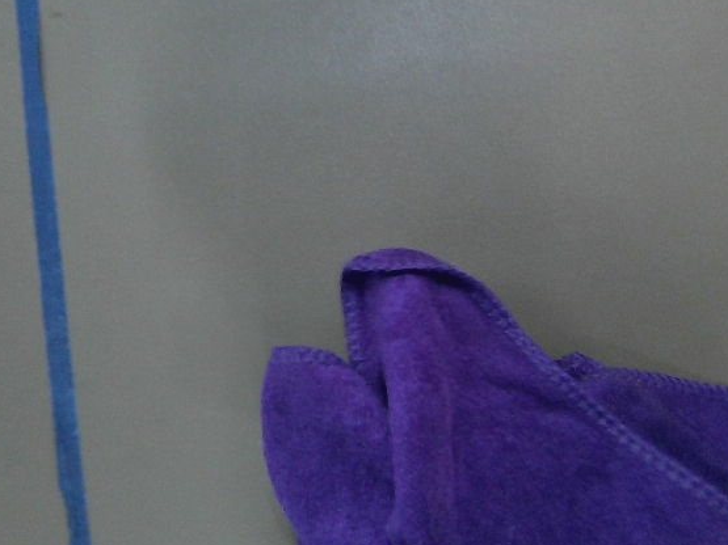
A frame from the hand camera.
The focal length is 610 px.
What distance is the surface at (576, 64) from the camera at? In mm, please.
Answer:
222 mm
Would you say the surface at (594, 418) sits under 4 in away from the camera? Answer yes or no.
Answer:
No
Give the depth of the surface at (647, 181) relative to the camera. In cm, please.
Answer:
22.0 cm
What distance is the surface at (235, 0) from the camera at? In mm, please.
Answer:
232 mm
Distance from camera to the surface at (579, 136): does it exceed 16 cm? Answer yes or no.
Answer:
Yes
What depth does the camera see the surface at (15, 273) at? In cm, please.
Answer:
23.9 cm
